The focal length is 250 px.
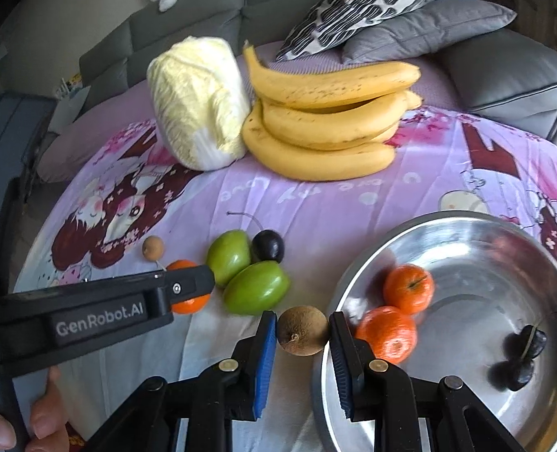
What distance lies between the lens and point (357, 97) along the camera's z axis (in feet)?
0.719

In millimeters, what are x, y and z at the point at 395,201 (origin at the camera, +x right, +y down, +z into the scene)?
(110, -26, 219)

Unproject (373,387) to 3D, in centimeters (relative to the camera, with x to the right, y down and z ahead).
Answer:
(3.1, 5.3, 6.6)

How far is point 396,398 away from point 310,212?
0.196 m

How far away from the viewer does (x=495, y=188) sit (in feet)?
0.665

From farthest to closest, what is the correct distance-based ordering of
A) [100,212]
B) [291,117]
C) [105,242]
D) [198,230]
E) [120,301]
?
1. [100,212]
2. [105,242]
3. [198,230]
4. [291,117]
5. [120,301]

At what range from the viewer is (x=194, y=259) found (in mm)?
237

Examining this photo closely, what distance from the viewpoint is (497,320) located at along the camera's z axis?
0.438 feet

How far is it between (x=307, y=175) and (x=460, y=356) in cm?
22.2

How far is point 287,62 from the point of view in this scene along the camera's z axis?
1.649ft

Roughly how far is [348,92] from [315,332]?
21.8 centimetres

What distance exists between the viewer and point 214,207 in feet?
0.886

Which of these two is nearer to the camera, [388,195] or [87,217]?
[388,195]

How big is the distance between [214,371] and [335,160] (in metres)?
0.225

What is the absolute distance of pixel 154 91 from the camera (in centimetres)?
20.5

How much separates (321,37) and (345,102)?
349mm

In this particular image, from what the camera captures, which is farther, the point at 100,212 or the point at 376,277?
the point at 100,212

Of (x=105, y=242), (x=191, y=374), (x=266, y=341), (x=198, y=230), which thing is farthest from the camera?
(x=105, y=242)

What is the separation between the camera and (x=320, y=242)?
21.5cm

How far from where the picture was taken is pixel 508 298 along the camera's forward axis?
0.455 feet

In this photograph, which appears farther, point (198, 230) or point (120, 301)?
point (198, 230)

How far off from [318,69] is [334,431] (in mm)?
570

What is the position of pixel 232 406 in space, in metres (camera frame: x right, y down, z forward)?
(-0.016, 0.056, 0.064)
